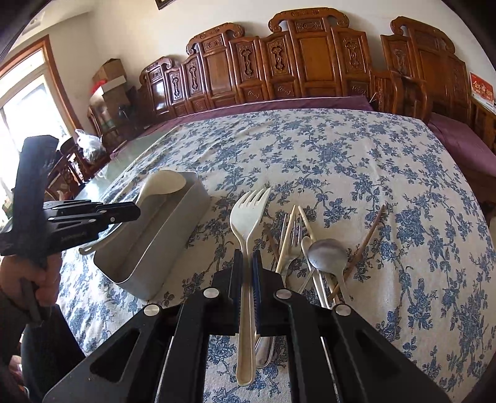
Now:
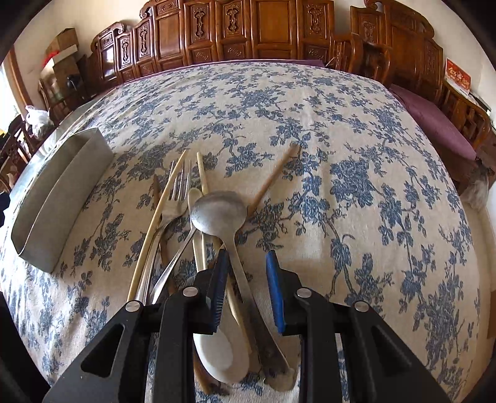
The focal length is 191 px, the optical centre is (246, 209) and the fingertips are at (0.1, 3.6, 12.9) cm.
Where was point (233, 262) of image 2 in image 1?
[342, 290]
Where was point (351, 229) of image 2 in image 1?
[411, 262]
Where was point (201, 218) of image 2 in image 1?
[317, 259]
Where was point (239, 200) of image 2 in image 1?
[340, 246]
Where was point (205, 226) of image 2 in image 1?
[323, 267]
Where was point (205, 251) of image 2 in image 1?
[322, 283]
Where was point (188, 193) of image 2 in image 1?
[301, 241]
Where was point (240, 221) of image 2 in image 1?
[344, 261]
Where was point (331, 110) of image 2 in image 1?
[389, 163]
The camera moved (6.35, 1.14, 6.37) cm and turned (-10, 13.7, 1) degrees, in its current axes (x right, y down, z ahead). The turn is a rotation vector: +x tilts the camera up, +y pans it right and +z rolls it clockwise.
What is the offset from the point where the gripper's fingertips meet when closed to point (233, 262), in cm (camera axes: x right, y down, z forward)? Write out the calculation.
Same point in image 1: (342, 290)
Lens distortion: too large to triangulate
Estimated depth ≈ 13.0 cm
Right of the camera = (x - centre x) · depth / focal length = (233 - 246) · 13.0 / 191 = -0.9 cm
Down from the camera = (y - centre y) · depth / focal length = (262 - 209) · 13.0 / 191 = 3.6 cm
Offset = (right, down, depth) - fingertips = (-0.9, 3.6, 13.0) - (0.1, 3.6, 12.9) = (-1.0, 0.0, 0.1) cm
Between the fingers? yes
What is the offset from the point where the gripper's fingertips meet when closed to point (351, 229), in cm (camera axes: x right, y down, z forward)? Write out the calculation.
Same point in image 1: (411, 262)
Lens distortion: too large to triangulate
Estimated depth ≈ 14.0 cm
Right of the camera ≈ 8.6 cm
Down from the camera ≈ 1.6 cm
Offset = (right, down, depth) - fingertips = (8.6, 1.6, 14.0) - (0.1, 3.6, 12.9) = (8.5, -2.0, 1.1) cm
Between the fingers? no
